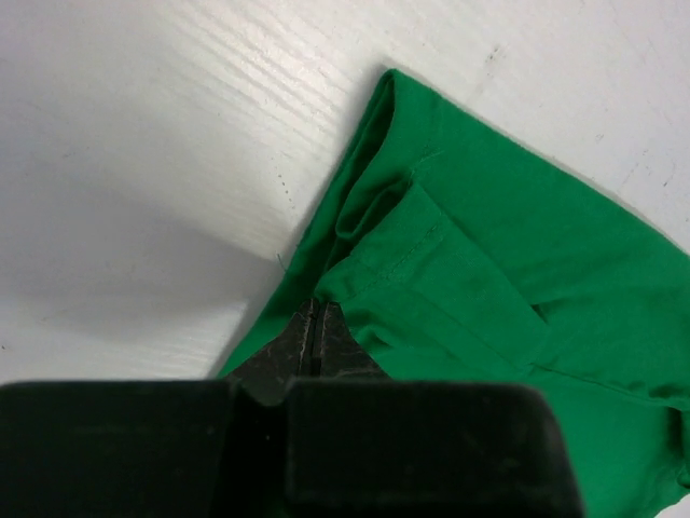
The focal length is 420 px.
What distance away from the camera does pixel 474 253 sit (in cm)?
17.5

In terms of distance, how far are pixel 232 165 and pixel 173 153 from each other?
0.056ft

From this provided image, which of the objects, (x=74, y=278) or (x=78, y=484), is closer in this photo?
(x=78, y=484)

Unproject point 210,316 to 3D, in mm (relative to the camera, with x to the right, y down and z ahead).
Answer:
(-44, 19, 148)

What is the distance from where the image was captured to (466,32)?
0.450 feet

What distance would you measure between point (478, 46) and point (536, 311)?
0.134 m

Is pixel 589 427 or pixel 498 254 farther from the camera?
pixel 589 427

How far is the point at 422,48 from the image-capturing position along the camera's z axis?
5.27 inches

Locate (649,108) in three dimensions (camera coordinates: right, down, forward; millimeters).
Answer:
(141, -70, 189)

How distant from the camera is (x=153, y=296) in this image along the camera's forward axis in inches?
5.35

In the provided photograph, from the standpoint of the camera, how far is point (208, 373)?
158 mm

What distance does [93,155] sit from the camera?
0.112 meters

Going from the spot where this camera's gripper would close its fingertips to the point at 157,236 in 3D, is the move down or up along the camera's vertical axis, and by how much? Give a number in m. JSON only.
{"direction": "up", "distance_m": 0.025}

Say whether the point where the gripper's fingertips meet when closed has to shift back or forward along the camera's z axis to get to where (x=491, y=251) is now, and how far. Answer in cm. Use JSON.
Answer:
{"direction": "forward", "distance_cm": 3.5}

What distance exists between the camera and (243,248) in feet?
0.462

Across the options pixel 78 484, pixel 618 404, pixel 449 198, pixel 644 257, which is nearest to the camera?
pixel 78 484

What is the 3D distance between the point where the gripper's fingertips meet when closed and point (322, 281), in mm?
11

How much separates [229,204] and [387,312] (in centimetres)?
7.9

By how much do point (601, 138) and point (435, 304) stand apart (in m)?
0.105

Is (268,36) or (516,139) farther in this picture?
(516,139)

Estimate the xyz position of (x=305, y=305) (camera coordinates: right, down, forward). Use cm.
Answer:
(-1.0, 1.4, 13.7)

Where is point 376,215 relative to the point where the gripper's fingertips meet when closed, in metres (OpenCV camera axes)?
(0.019, -0.034, 0.001)

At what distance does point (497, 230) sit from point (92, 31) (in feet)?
0.510

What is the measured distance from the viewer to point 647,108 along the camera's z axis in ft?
0.617

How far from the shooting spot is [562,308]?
0.727ft

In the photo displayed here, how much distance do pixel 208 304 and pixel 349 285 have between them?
51mm

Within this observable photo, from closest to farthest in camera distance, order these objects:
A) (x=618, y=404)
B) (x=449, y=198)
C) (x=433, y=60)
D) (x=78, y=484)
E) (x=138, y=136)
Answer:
(x=78, y=484) < (x=138, y=136) < (x=433, y=60) < (x=449, y=198) < (x=618, y=404)
